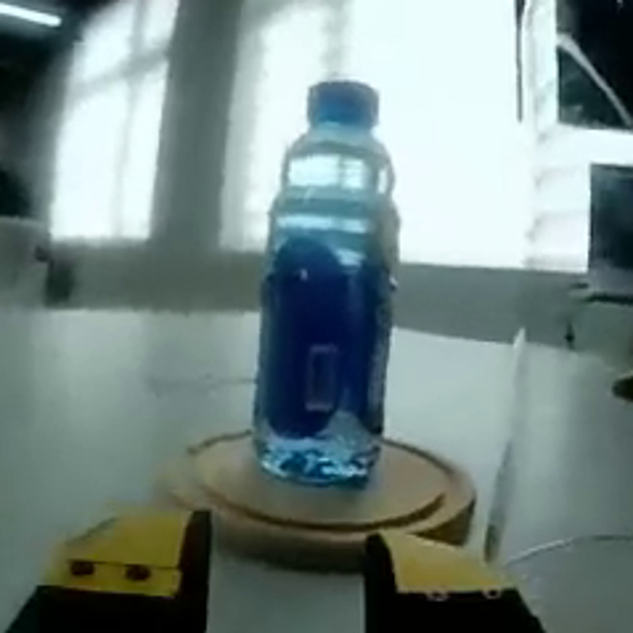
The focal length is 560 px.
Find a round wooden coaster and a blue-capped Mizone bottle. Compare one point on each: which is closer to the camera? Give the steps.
Round wooden coaster: pixel (268, 517), depth ≈ 24.2 cm
Blue-capped Mizone bottle: pixel (327, 319), depth ≈ 27.4 cm
Compare the depths: 24.2 < 27.4
Answer: round wooden coaster
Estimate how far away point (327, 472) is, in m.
0.283
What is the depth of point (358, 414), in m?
0.281
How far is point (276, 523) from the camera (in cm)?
24.0
